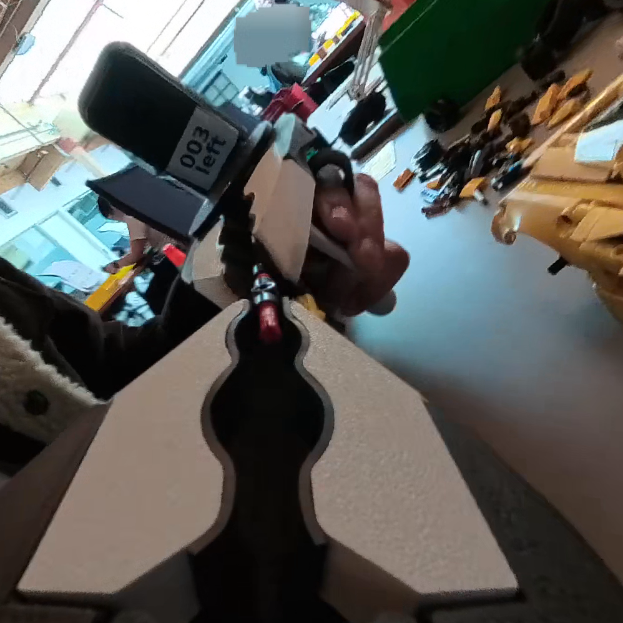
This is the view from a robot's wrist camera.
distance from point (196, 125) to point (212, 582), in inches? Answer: Best guess: 10.1 in.
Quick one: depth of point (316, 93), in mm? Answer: Maybe 3643 mm.
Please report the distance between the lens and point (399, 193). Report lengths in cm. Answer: Estimated at 53.5 cm.
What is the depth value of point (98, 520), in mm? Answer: I'd say 68 mm.
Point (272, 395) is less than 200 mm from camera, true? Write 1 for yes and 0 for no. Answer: 0
